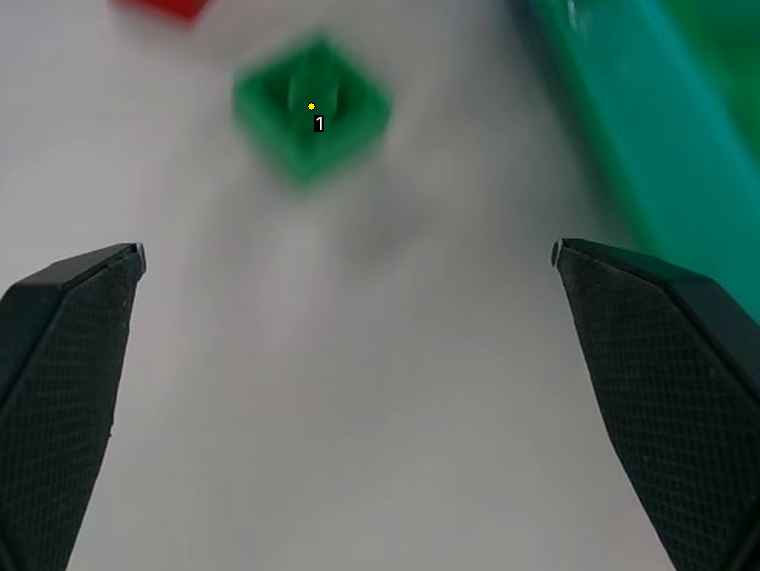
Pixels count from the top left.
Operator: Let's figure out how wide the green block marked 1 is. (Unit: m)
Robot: approx. 0.041 m
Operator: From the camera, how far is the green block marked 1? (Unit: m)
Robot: approx. 0.189 m
